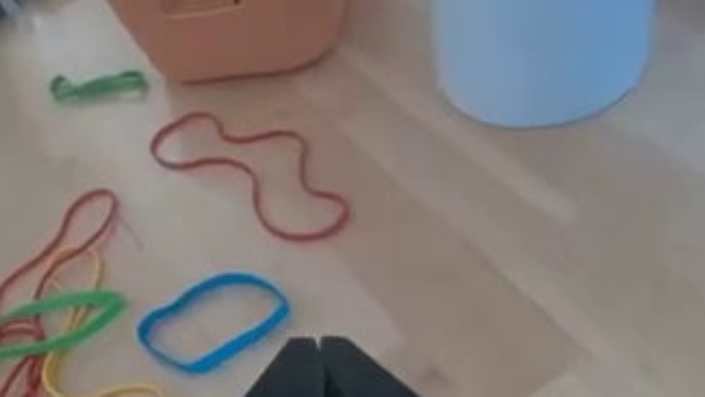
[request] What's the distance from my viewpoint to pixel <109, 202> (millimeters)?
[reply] Maybe 381 mm.
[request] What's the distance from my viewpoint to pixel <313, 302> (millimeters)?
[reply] Maybe 308 mm.
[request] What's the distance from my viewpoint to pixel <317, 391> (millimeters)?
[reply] Maybe 85 mm.
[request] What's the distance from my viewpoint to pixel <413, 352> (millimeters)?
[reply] Maybe 282 mm.
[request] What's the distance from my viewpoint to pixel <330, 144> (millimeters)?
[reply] Maybe 377 mm.
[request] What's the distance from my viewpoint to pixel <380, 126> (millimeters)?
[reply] Maybe 378 mm.
